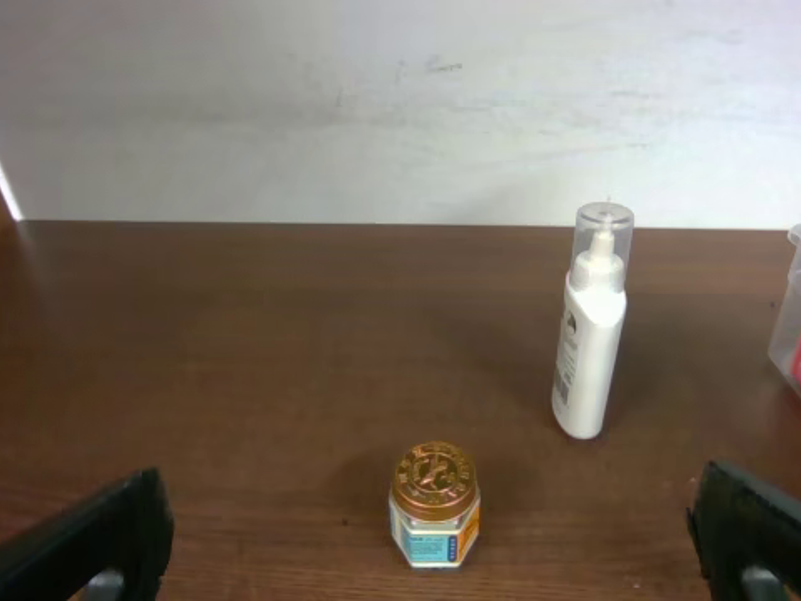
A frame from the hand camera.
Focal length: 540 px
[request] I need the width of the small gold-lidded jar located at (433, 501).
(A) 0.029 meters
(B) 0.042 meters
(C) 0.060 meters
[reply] B
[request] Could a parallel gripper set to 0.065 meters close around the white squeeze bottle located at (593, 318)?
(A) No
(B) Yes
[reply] B
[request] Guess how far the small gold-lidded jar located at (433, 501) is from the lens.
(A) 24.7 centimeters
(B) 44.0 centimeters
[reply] A
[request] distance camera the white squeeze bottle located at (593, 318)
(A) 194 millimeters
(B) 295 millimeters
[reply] B
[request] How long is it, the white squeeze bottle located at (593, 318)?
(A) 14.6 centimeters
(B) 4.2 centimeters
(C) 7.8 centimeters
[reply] A
